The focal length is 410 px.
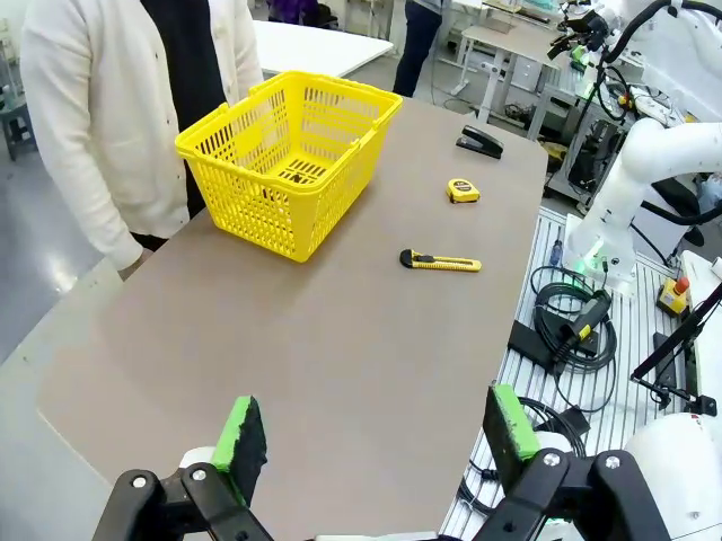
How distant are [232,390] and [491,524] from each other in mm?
497

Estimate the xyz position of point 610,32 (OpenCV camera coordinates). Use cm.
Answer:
(61.7, -59.6, 73.8)

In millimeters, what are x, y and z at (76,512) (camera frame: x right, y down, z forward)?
(-995, 835, 1003)

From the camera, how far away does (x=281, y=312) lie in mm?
606

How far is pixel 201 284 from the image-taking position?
2.044 ft

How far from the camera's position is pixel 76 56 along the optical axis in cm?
41.9

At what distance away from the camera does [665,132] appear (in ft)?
2.125

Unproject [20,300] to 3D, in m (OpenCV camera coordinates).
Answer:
(-1.715, 0.130, 1.556)

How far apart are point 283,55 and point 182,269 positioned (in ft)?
3.476

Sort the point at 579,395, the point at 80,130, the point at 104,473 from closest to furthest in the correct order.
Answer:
the point at 104,473 < the point at 80,130 < the point at 579,395

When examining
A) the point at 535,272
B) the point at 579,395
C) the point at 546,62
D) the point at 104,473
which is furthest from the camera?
the point at 546,62

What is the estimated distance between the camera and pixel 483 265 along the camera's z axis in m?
0.712

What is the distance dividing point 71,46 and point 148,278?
0.394 meters

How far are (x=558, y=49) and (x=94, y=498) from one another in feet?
6.457

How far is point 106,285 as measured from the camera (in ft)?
5.453

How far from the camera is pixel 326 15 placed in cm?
346.4

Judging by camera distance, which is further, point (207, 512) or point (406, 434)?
point (406, 434)

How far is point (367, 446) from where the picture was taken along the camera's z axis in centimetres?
48.5

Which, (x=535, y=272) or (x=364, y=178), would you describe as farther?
(x=535, y=272)

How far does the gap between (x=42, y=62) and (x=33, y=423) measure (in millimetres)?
1466

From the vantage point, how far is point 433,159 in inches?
36.18

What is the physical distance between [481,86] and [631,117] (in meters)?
2.025

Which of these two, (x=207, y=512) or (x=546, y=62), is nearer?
(x=207, y=512)
